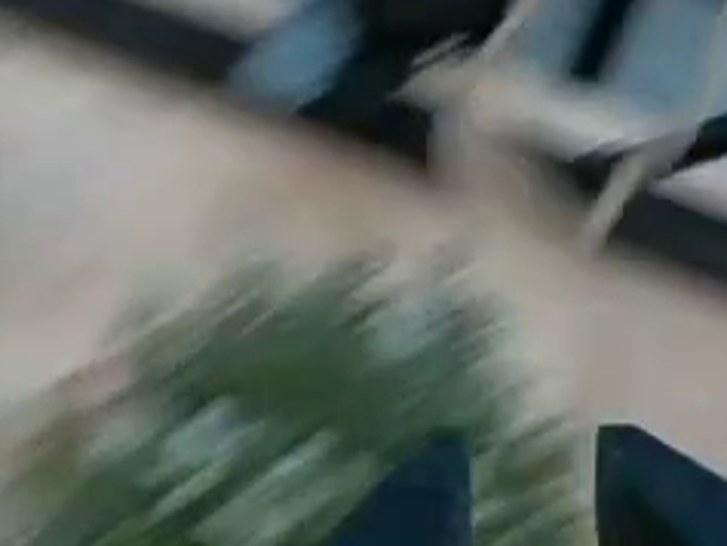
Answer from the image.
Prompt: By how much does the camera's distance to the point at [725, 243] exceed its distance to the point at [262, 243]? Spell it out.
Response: Nine centimetres.

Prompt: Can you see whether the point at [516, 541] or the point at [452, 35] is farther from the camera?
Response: The point at [452, 35].

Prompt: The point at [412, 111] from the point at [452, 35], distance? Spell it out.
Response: Seven centimetres.

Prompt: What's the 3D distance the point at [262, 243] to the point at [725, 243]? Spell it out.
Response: Thirty-two centimetres.

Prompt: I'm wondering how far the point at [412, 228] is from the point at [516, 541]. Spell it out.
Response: Forty centimetres.

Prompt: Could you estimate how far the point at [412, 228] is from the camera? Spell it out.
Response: Sixty-two centimetres.

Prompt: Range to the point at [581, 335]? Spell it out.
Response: Fifty-nine centimetres.

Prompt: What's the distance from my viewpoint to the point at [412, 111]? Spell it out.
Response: Sixty-seven centimetres.

